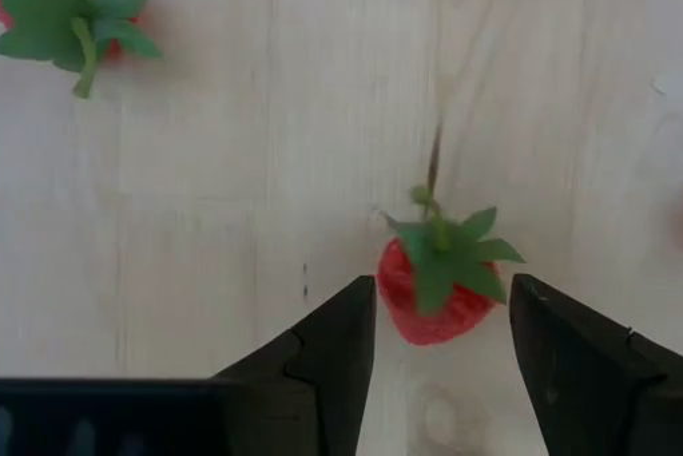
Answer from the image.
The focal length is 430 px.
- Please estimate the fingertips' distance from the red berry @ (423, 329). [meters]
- 0.009 m.
